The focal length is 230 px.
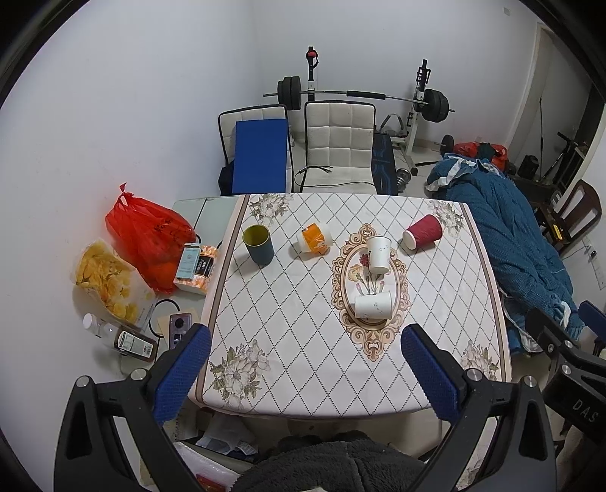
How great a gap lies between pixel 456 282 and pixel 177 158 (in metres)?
1.130

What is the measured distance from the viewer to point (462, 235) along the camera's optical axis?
0.678 metres

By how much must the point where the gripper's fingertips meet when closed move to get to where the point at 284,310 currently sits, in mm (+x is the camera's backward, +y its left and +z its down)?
(-450, 52, 102)

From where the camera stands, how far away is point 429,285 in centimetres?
59.1

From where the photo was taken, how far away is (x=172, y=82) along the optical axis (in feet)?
2.020

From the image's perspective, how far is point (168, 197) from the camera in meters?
0.791

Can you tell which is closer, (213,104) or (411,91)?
(213,104)

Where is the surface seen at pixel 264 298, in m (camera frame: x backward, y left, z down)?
(-0.600, 0.106, 0.110)

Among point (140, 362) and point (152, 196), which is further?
point (152, 196)

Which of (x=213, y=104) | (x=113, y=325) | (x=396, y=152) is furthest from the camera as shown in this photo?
(x=396, y=152)

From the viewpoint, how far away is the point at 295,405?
45.0 centimetres

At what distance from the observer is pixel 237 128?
3.646ft

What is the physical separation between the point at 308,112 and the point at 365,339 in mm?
1160

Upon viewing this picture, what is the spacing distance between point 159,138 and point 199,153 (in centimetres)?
33.2

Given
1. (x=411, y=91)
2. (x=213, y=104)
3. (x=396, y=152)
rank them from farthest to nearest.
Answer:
1. (x=396, y=152)
2. (x=411, y=91)
3. (x=213, y=104)

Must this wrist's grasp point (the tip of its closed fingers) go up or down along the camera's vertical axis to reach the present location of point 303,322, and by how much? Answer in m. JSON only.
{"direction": "down", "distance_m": 0.128}

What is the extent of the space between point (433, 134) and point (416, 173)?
73.6cm

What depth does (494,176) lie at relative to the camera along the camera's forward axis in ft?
4.388

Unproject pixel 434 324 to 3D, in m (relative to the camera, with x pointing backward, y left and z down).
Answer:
(-0.530, -0.345, 0.178)

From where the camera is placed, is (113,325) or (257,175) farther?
(257,175)

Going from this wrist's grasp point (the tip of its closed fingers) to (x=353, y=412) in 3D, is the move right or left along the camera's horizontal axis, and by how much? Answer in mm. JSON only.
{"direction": "right", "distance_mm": 112}

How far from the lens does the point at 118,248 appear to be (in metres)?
0.507

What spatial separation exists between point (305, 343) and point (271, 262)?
250 mm

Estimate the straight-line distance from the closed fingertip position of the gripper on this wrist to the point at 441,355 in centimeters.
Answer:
7.8

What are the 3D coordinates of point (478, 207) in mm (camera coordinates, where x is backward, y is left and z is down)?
(-1255, -1201, -339)

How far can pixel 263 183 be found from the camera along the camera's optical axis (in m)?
1.178

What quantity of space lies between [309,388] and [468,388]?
0.484m
